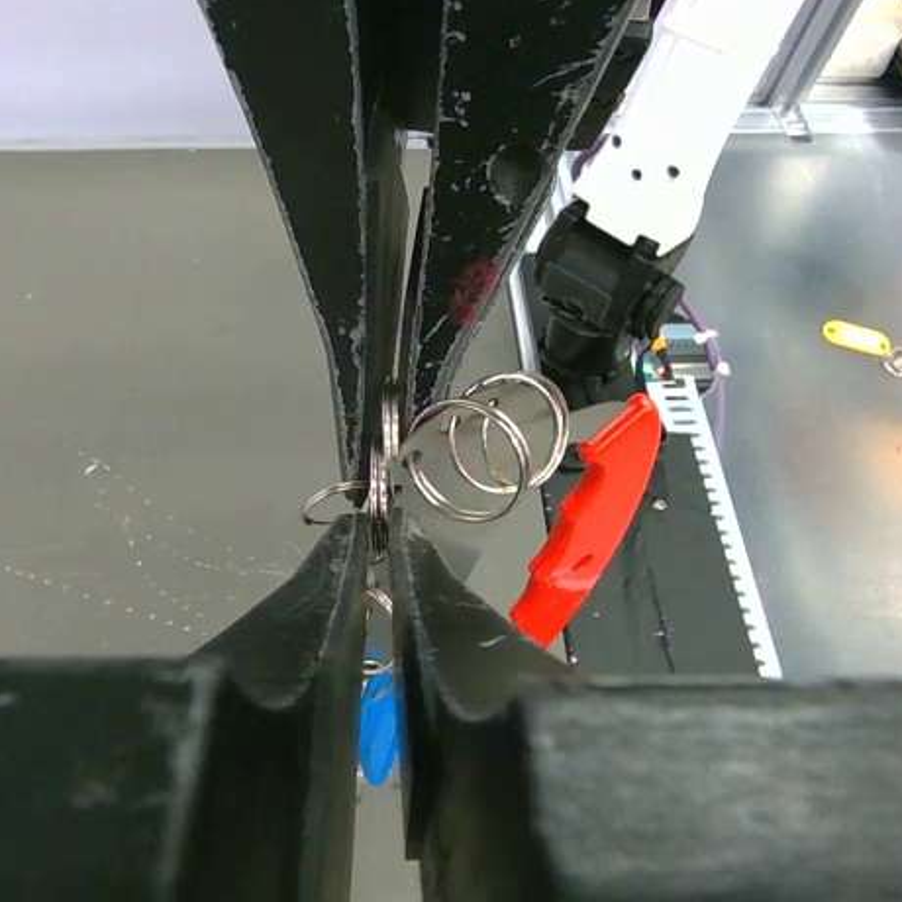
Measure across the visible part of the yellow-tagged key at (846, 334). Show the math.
Real size ≈ 5.3 cm
Endpoints: (822, 328), (890, 347)
Size in the image = sqrt((890 - 822)^2 + (347 - 328)^2) = 71 px
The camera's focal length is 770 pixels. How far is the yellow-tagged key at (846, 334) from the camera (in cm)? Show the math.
Depth = focal length * real size / size in the image = 770 * 5.3 / 71 = 57.5 cm
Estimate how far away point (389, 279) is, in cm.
13.1
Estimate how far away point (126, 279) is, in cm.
61.9
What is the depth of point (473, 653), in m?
0.080
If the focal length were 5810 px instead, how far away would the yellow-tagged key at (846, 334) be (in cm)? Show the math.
Depth = focal length * real size / size in the image = 5810 * 5.3 / 71 = 433.7 cm
